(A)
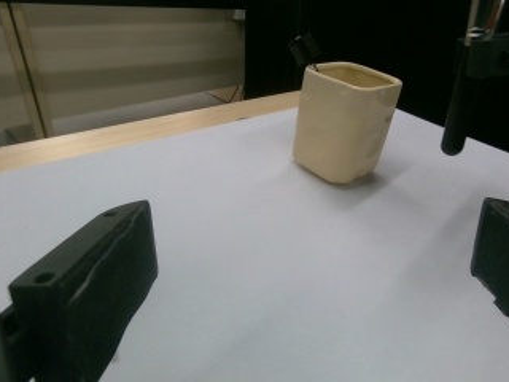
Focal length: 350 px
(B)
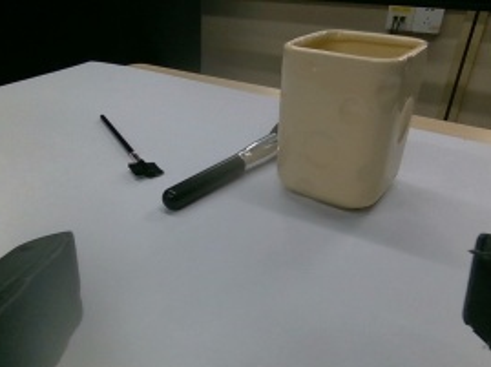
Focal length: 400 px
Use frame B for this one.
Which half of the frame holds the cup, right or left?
Right

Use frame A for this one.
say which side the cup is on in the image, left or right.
Right

